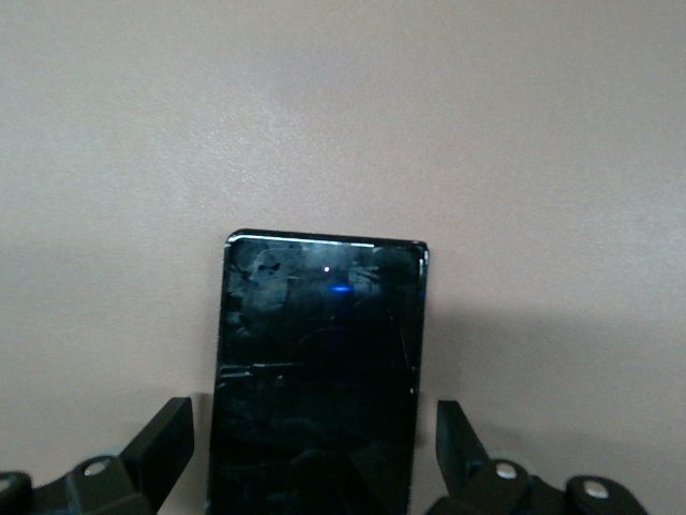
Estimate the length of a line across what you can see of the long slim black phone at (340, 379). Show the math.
Actual size ≈ 7.2 cm
Opposite edges: (216, 371), (418, 385)
Size in the image = √((418 − 216)² + (385 − 371)²) = 202 px
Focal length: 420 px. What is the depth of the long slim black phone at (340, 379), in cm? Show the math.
Depth = focal length × actual size ÷ size in the image = 420 × 7.2 ÷ 202 = 15.0 cm
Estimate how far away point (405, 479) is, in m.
0.15
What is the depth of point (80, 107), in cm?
15.6
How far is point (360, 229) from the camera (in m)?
0.15
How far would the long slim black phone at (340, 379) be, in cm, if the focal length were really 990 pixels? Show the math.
Depth = focal length × actual size ÷ size in the image = 990 × 7.2 ÷ 202 = 35.3 cm
